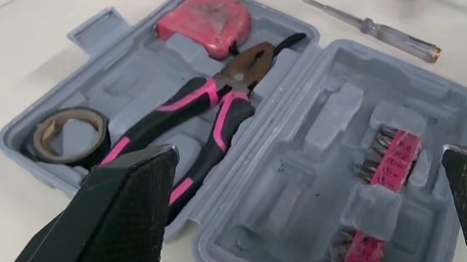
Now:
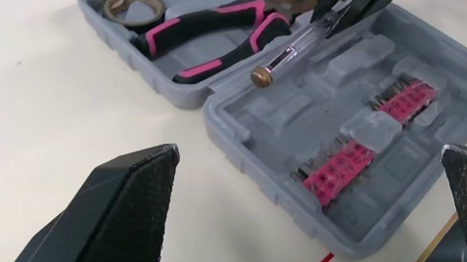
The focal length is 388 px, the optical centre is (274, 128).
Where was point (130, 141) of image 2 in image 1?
out of view
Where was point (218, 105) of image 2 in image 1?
[208, 241]
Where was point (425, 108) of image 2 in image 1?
[415, 162]
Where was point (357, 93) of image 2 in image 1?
[341, 159]
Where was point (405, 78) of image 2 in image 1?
[386, 131]
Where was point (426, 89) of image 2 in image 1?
[410, 139]
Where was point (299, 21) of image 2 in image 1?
[257, 93]
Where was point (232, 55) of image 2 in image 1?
[200, 162]
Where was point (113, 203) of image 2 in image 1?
on the gripper
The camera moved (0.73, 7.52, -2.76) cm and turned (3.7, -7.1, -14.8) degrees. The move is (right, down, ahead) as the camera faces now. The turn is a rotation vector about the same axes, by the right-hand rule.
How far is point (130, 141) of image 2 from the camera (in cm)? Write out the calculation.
Match in image 1: out of view, so can't triangulate
Estimated depth ≈ 21.4 cm
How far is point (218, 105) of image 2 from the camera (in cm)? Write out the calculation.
Match in image 1: (208, 241)
Lens distortion: small
With the camera's turn undone = (208, 241) rotated by (-3.7, 7.1, 14.8) degrees = (226, 252)
Shift in y = 252 - 105 = 147 px
Pixels from centre = 252 - 128 = 124 px
Depth = (focal length × move down - pixels from centre × move ahead) / shift = (388 × 7.52 - 124 × (-2.76)) / 147 = (2917.76 - (-342.24)) / 147 = 3260 / 147 = 22.2 cm
